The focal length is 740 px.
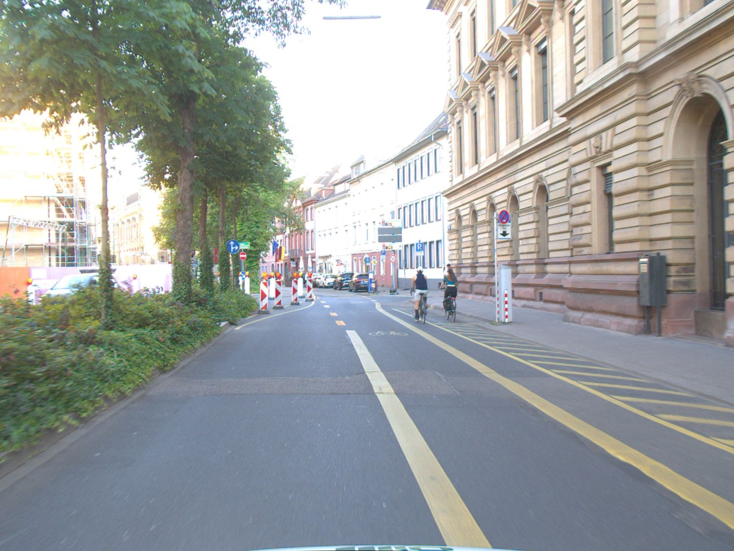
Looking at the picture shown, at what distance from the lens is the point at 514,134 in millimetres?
30499

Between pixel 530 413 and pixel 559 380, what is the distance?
2566 mm

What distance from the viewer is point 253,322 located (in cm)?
2267

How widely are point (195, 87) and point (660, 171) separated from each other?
10.4 metres

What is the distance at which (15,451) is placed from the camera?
5731 millimetres

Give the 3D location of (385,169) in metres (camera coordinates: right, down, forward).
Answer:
(1.81, -9.81, 71.95)

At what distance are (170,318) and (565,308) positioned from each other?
46.6ft

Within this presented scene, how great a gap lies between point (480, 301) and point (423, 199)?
2902cm

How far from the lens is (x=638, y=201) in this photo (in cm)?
1680

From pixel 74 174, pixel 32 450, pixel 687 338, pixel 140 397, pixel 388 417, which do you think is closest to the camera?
pixel 32 450

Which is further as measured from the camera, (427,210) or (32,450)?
(427,210)

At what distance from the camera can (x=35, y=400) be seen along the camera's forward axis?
6.79 m

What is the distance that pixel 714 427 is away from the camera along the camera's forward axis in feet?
24.8

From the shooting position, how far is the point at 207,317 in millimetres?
17478

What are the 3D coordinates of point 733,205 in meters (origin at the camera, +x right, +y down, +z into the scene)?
(6.71, -1.22, 13.65)

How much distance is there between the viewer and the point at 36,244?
2466 inches

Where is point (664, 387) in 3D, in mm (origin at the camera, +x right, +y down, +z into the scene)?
(4012, 1444, 10082)

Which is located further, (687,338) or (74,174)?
(74,174)

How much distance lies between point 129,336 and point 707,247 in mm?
11852

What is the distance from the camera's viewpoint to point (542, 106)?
27038 mm

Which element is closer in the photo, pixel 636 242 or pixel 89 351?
pixel 89 351

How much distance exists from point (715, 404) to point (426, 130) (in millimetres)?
57186

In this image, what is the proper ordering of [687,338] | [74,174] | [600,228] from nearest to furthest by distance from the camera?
[687,338]
[600,228]
[74,174]
